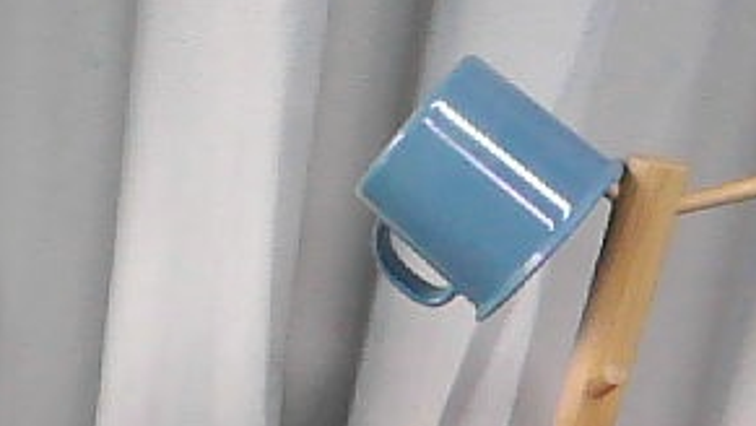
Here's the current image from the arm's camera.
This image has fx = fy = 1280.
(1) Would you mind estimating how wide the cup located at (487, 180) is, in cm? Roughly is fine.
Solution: approximately 7 centimetres
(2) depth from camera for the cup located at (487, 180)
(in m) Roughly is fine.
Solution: approximately 0.43 metres
